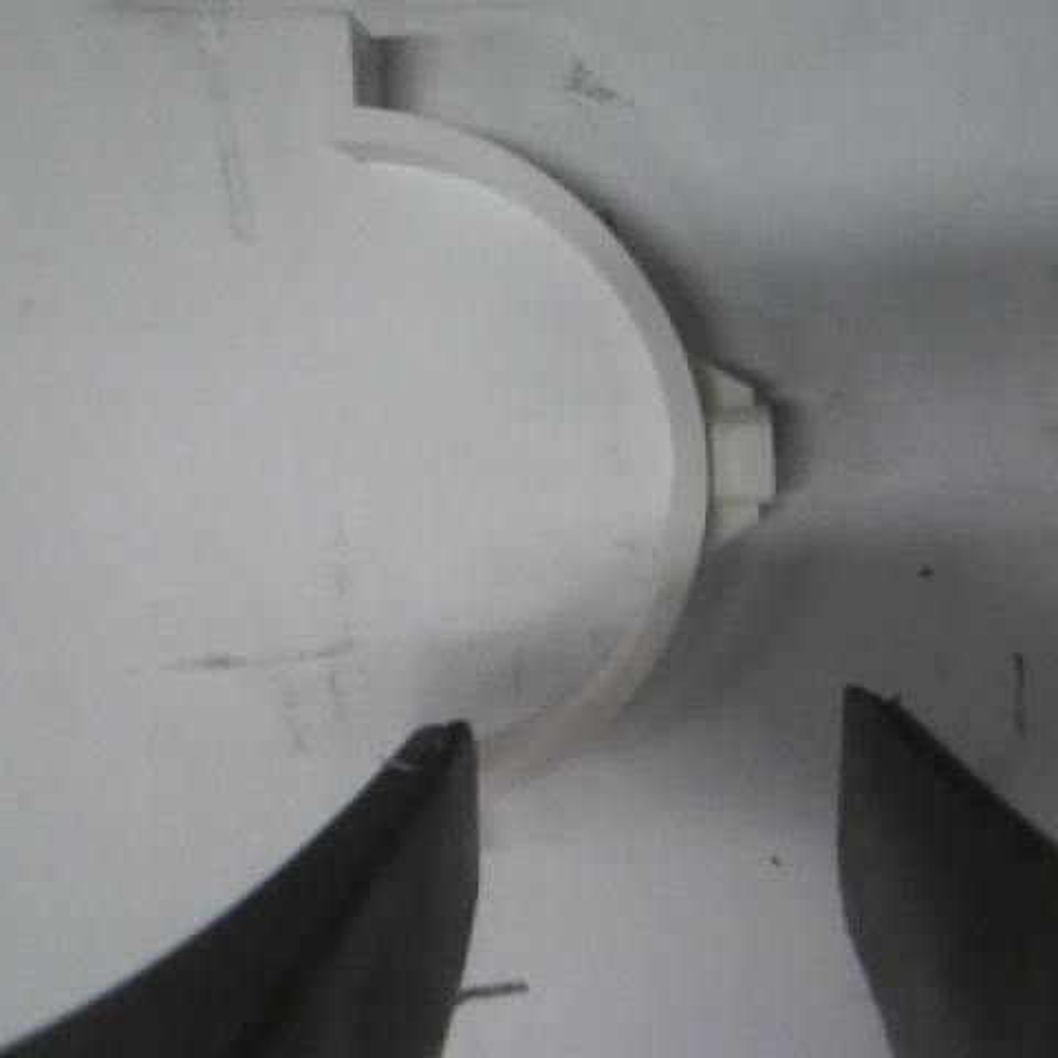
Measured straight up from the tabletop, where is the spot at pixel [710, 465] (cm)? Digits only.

0.0

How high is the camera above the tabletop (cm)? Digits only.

20.9

